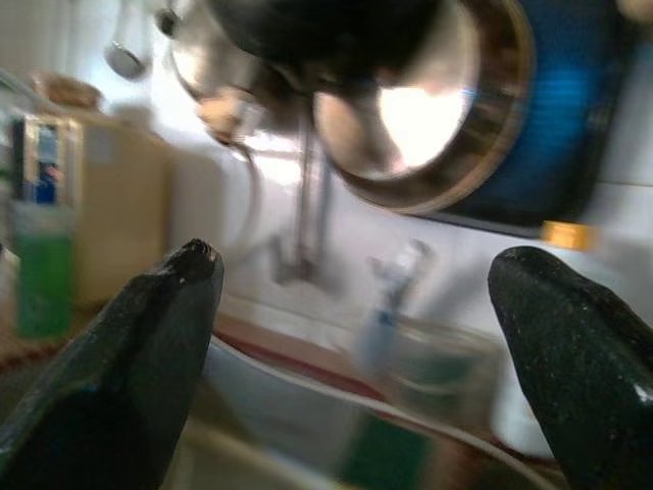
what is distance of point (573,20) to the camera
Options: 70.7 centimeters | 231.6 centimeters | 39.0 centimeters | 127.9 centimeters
39.0 centimeters
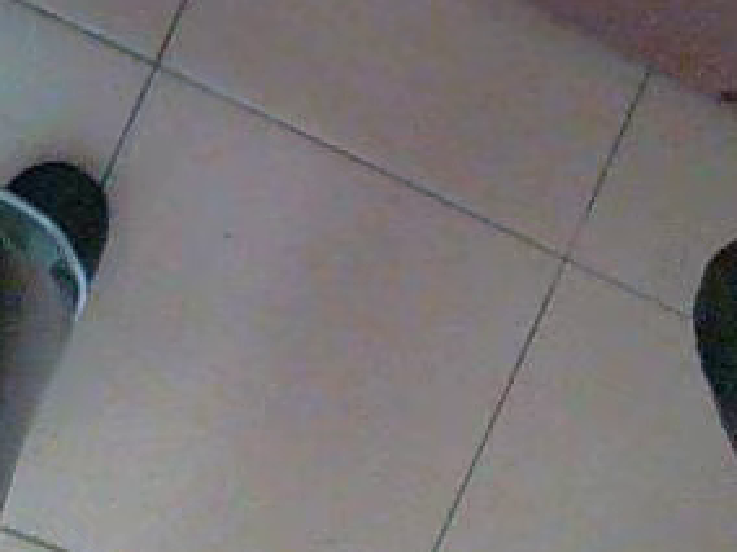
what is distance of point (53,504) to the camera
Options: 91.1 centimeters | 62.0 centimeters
62.0 centimeters
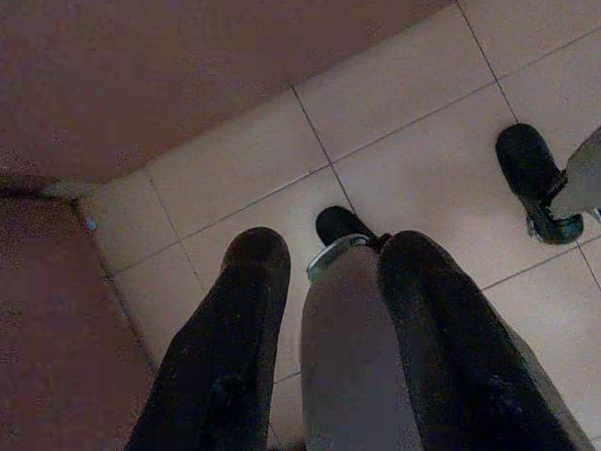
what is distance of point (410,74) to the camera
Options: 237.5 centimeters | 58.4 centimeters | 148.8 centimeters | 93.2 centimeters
58.4 centimeters
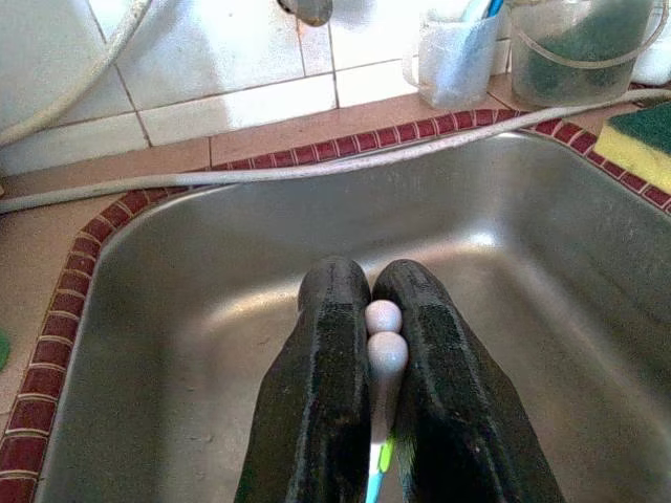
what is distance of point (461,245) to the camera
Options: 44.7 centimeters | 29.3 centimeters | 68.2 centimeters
44.7 centimeters
